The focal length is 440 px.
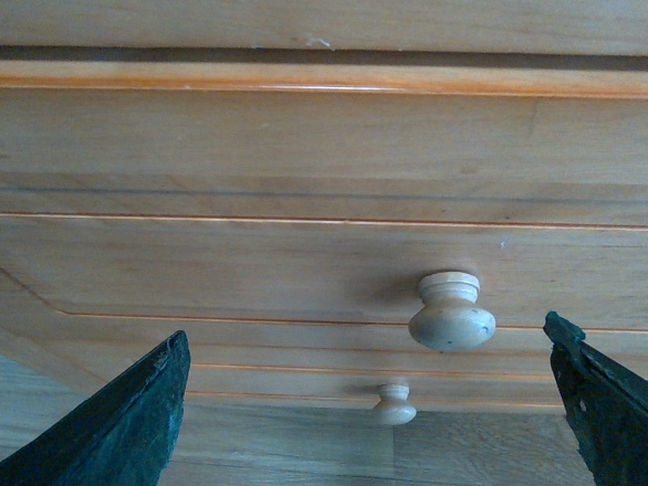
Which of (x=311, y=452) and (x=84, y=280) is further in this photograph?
(x=311, y=452)

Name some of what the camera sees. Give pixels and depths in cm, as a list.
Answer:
- large pale knob (451, 312): 11.8 cm

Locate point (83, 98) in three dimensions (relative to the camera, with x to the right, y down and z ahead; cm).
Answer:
(-4.2, -2.5, 7.7)

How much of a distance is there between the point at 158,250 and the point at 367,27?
0.08 meters

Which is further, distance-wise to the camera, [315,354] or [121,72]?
[315,354]

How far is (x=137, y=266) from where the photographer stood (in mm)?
131

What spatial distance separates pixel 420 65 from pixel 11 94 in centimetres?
7.1

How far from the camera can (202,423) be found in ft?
1.39

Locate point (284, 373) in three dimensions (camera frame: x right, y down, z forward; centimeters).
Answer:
(-2.1, 7.0, 23.6)

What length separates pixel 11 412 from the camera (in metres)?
0.43

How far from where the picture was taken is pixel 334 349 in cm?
19.4

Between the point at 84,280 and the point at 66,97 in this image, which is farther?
the point at 84,280

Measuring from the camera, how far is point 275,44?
7.0cm

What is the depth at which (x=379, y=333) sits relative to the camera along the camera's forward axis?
0.17 m

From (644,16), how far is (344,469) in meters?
0.42

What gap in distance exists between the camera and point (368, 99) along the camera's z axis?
76 mm

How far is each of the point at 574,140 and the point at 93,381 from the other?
0.946 feet

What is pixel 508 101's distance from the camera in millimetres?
74
